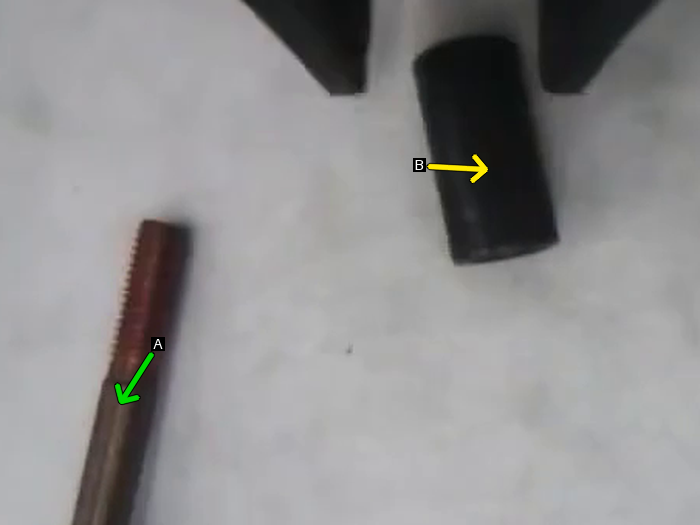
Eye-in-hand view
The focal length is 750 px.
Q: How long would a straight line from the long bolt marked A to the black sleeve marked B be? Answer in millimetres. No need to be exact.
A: 79
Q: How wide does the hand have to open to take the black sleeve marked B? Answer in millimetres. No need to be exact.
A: 17
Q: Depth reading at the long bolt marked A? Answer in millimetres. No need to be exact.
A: 138
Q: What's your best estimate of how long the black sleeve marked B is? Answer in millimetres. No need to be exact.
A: 36
